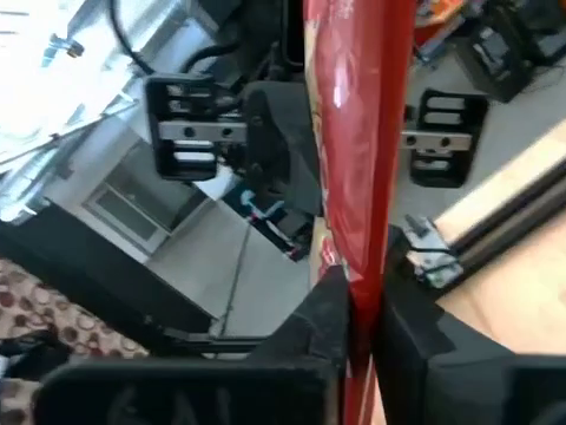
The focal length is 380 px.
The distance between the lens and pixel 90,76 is 4.66 meters.
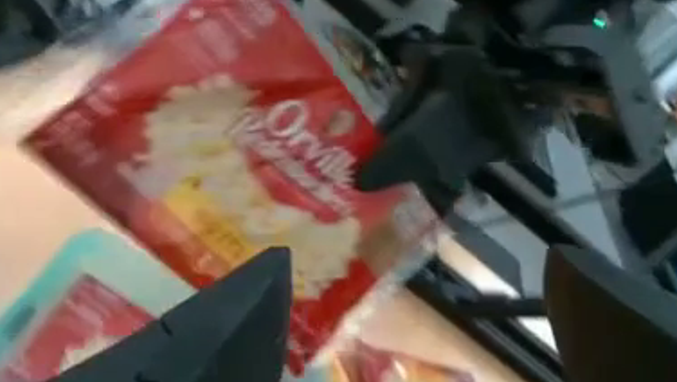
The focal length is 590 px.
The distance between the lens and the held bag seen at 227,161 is 0.24 meters.
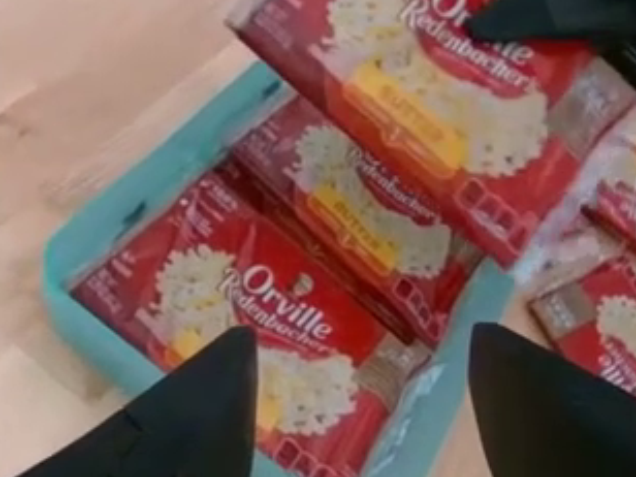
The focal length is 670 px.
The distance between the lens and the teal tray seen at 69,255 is 0.28 meters.
